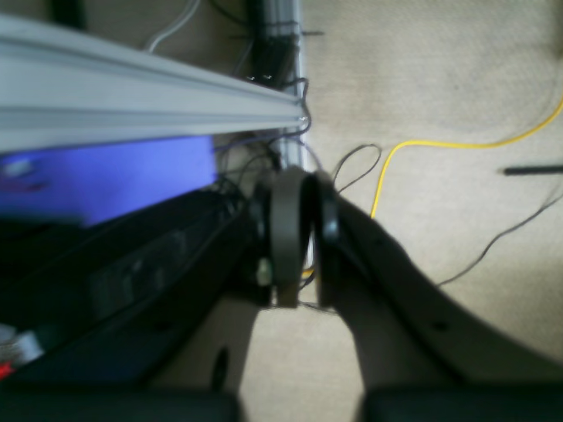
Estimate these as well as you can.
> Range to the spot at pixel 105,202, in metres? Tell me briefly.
From the lens, the spot at pixel 105,202 is about 0.177 metres away.
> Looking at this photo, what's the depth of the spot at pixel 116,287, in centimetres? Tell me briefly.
The distance between the lens and the spot at pixel 116,287 is 46.0 centimetres.
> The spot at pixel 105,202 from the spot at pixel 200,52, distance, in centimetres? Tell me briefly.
distance from the spot at pixel 105,202 to the spot at pixel 200,52 is roughly 77.0 centimetres
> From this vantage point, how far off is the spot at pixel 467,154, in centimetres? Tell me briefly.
Looking through the camera, the spot at pixel 467,154 is about 67.9 centimetres away.
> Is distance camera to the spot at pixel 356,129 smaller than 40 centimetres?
No.
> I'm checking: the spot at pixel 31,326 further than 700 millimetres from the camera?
No.
